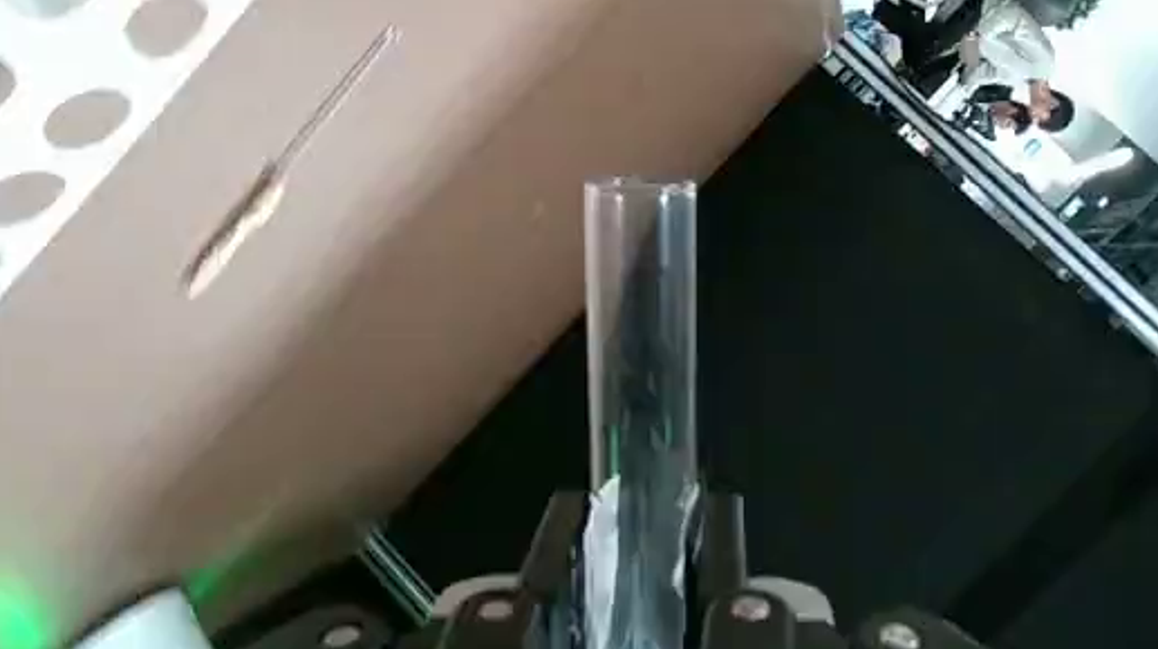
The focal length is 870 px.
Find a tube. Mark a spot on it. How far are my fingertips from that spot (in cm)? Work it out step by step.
Where the fingertips would meet: at (650, 540), depth ≈ 15.6 cm
Tube: at (639, 224), depth ≈ 13.5 cm
Forward = object depth − fingertip depth = 13.5 − 15.6 = -2.1 cm
Right of the fingertips ≈ -0.1 cm
Down from the fingertips ≈ -5.6 cm
Straight-line distance = √(forward² + right² + down²) = √((-2.1)² + (-0.1)² + (-5.6)²) = 6.0 cm
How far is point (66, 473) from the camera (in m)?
0.545
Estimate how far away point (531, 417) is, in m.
1.452
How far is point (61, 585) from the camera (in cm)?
66.6
